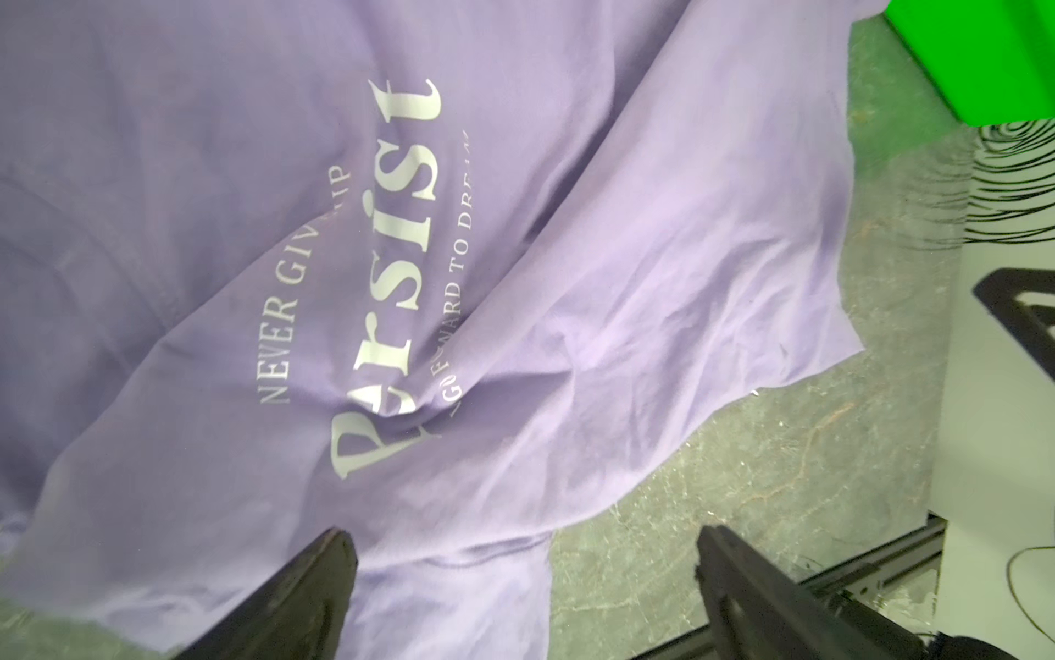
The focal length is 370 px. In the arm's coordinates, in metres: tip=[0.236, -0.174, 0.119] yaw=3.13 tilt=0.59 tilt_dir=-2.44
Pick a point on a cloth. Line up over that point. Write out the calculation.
Cloth: pixel (408, 255)
Where the gripper would land: (429, 420)
Error right in the image ≈ -0.008 m
Error up in the image ≈ 0.078 m
Image right, in the arm's axes = (cos(yaw), sin(yaw)) = (cos(3.13), sin(3.13)) = (-1.000, 0.012)
Image up, in the arm's axes = (-sin(yaw), cos(yaw)) = (-0.012, -1.000)
Move = error right × image right + error up × image up = -0.008 × (-1.000, 0.012) + 0.078 × (-0.012, -1.000) = (0.007, -0.078) m
Target = tip + move = (0.236, -0.174) + (0.007, -0.078) = (0.243, -0.252) m
Distance to move = √(0.007² + (-0.078)²) = 0.078 m
Already lined up (within 0.02 m)? 0.078 ≥ 0.02, so no
